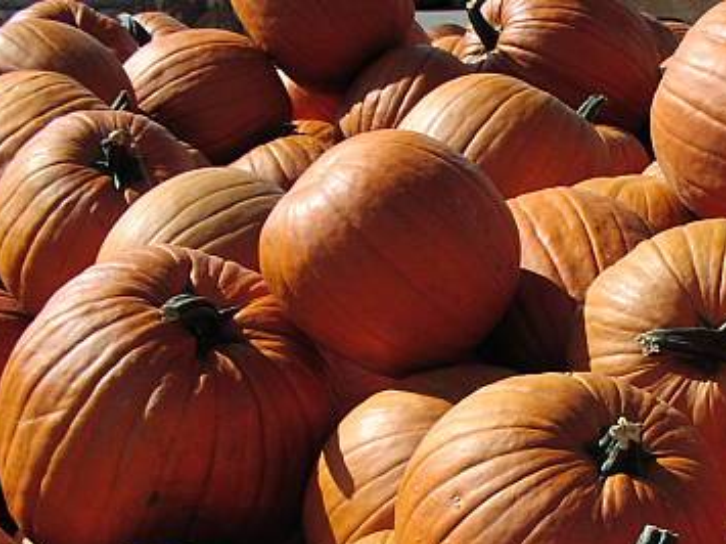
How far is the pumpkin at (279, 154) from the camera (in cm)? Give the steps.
Edge pixels: (232, 165), (341, 137)
Physical size ≈ 36.3 cm
Size in pixels = √((341 - 232)² + (165 - 137)²) = 113 px
Focal length ≈ 1450 px
Depth = focal length × physical size / size in pixels = 1450 × 36.3 / 113 = 465.8 cm
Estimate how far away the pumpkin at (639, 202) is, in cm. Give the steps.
Edge pixels: (576, 184), (694, 218)
Physical size ≈ 34.8 cm
Size in pixels = √((694 - 576)² + (218 - 184)²) = 123 px
Depth = focal length × physical size / size in pixels = 1450 × 34.8 / 123 = 410.2 cm
